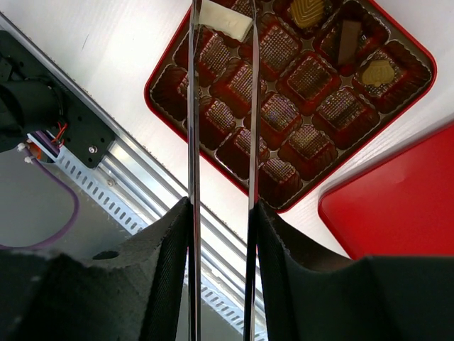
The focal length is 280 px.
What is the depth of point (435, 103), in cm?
24.7
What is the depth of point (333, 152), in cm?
24.9
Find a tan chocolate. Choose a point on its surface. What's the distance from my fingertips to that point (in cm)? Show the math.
Where the fingertips would meet: at (222, 203), depth ≈ 14.9 cm
Tan chocolate: at (306, 12), depth ≈ 23.1 cm
Ahead = object depth − fingertip depth = 23.1 − 14.9 = 8.2 cm
Right of the fingertips ≈ 6.9 cm
Down from the fingertips ≈ -15.0 cm
Distance = √(ahead² + right² + down²) = √(8.2² + 6.9² + (-15.0)²) = 18.4 cm
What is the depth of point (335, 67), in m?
0.247
